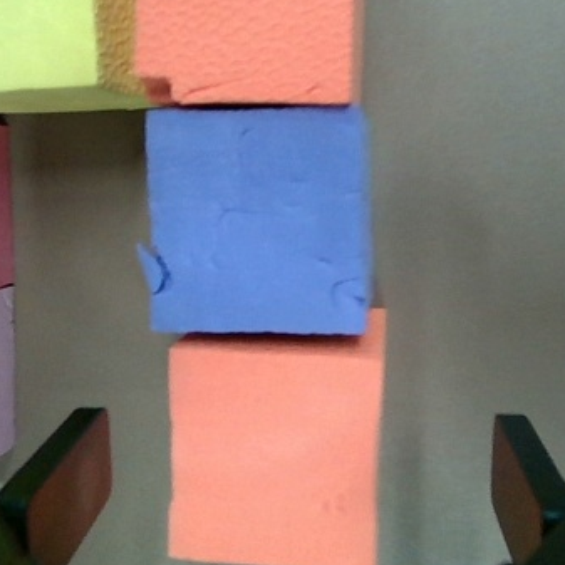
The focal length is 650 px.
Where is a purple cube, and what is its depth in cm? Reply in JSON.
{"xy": [255, 220], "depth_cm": 17.4}
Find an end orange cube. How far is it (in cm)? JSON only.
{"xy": [277, 463], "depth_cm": 17.6}
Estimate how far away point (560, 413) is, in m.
0.228
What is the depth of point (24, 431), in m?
0.244
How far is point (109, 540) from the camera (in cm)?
24.3
